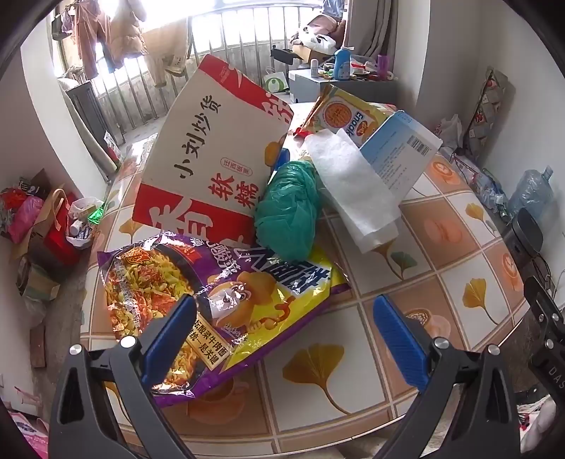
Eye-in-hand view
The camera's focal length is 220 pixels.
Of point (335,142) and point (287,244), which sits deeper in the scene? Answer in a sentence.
The farther one is point (335,142).
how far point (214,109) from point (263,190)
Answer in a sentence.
I get 9.5 centimeters.
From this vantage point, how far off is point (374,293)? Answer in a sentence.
It's 19.2 centimeters away.
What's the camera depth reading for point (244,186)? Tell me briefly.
20.1 centimeters from the camera.
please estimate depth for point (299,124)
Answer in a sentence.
It's 39.2 centimeters away.
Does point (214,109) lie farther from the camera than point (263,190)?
No
